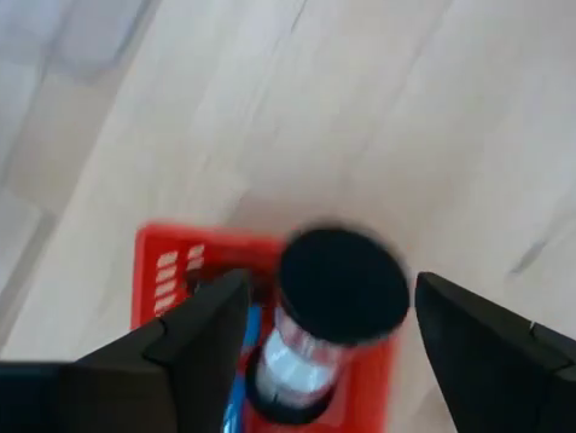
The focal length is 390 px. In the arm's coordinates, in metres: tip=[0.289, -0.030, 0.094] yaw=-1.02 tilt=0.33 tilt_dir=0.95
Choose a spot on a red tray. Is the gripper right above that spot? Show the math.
Red tray: pixel (176, 266)
Where the gripper would land: (332, 280)
Offset right in the picture ~ -0.076 m
Offset up in the picture ~ -0.006 m (as if seen from straight overhead; perspective puts the point's pixel above the landing spot)
Picture right, in the arm's axes = (cos(yaw), sin(yaw)) = (cos(-1.02), sin(-1.02)) = (0.523, -0.852)
Picture up, in the arm's axes = (-sin(yaw), cos(yaw)) = (0.852, 0.523)
Move = offset right * picture right + offset up * picture up = -0.076 * (0.523, -0.852) + (-0.006) * (0.852, 0.523) = (-0.045, 0.062) m
New position = tip + move = (0.289, -0.030) + (-0.045, 0.062) = (0.244, 0.032) m
Distance to move = sqrt((-0.045)**2 + 0.062**2) = 0.077 m
Lined up (within 0.02 m)? 0.077 >= 0.02, so no
